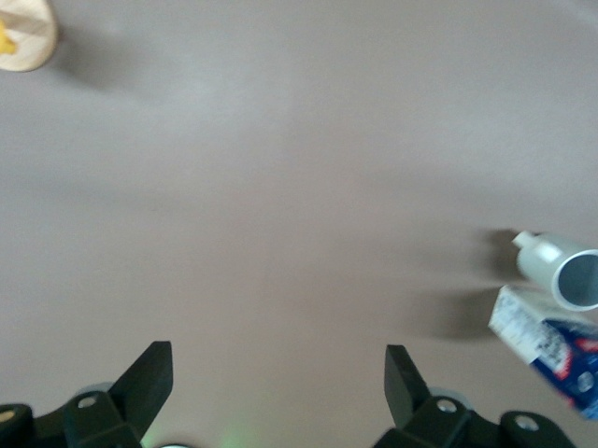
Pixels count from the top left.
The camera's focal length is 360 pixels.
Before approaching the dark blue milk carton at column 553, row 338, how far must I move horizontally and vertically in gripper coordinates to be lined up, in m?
right by 0.329 meters / down by 0.103 meters

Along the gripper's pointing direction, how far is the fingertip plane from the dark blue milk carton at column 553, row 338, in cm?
28.3 centimeters

